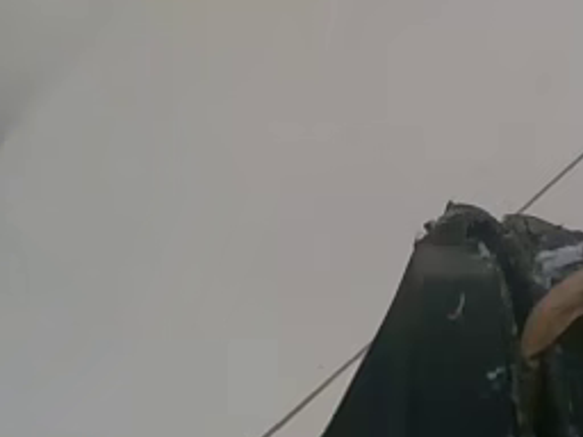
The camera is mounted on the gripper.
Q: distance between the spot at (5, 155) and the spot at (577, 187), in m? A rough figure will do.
0.25 m
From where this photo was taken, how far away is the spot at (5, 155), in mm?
418 mm
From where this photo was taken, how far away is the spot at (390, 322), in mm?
74 mm
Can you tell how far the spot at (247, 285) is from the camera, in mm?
326 mm
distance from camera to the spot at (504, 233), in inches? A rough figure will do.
3 in
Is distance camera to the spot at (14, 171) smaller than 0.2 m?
no
